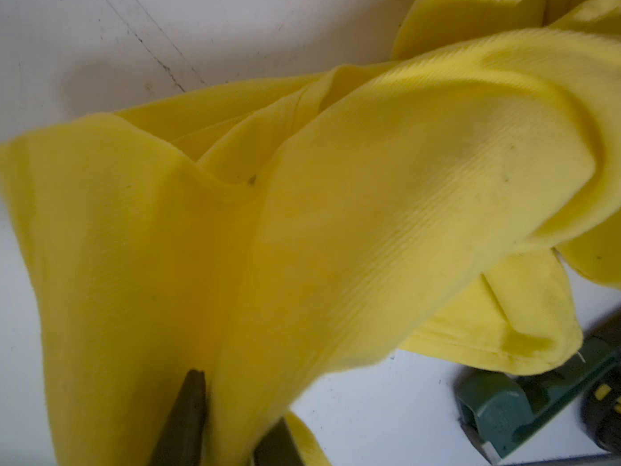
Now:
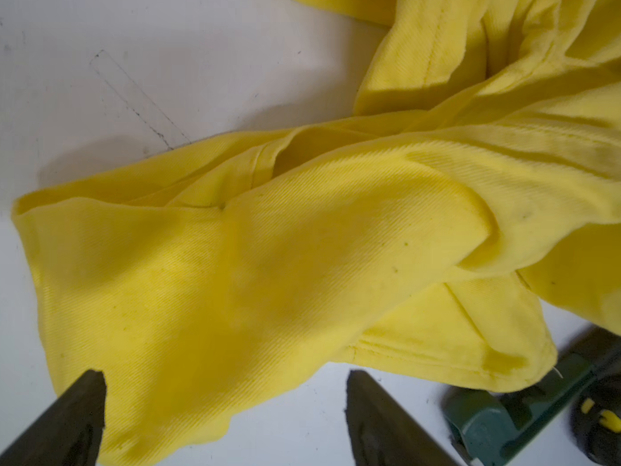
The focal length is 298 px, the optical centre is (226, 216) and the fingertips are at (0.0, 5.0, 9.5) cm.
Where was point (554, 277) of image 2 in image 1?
[600, 251]
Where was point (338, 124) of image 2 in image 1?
[377, 68]
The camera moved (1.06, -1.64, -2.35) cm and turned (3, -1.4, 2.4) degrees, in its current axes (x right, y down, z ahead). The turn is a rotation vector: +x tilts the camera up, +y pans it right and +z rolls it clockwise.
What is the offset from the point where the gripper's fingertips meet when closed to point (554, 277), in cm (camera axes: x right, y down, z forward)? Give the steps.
In image 1: (600, 251)
Lens distortion: small
Corrected for the turn = (600, 251) rotated by (-3, 1.4, -2.4) degrees = (623, 252)
Parallax in x = 623 - 554 = 69 px
Pixels from centre = 623 - 226 = 397 px
Depth = (focal length * move right - pixels from centre * move ahead) / parallax = (298 * 1.06 - 397 * (-2.35)) / 69 = (315.88 - (-932.95)) / 69 = 1248.83 / 69 = 18.1 cm
Right of the camera ≈ 20.0 cm
Down from the camera ≈ 3.5 cm
From the fingertips = (right, down, depth) - fingertips = (20.0, 3.5, 18.1) - (0.0, 5.0, 9.5) = (20.0, -1.5, 8.6) cm
Would the fingertips close on that exact spot? no
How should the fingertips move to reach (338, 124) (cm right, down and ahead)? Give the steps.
In image 1: (377, 68)
Lens distortion: small
Corrected for the turn = (377, 68) rotated by (-3, 1.4, -2.4) degrees = (376, 79)
Parallax in y = 79 - 124 = -45 px
Pixels from centre = 79 - 216 = -137 px
Depth = (focal length * move down - pixels from centre * move ahead) / parallax = (298 * (-1.64) - (-137) * (-2.35)) / (-45) = (-488.72 - 321.95) / (-45) = -810.67 / (-45) = 18.0 cm
Right of the camera ≈ 6.7 cm
Down from the camera ≈ -5.2 cm
From the fingertips = (right, down, depth) - fingertips = (6.7, -5.2, 18.0) - (0.0, 5.0, 9.5) = (6.7, -10.2, 8.5) cm
Would the fingertips close on that exact spot? no
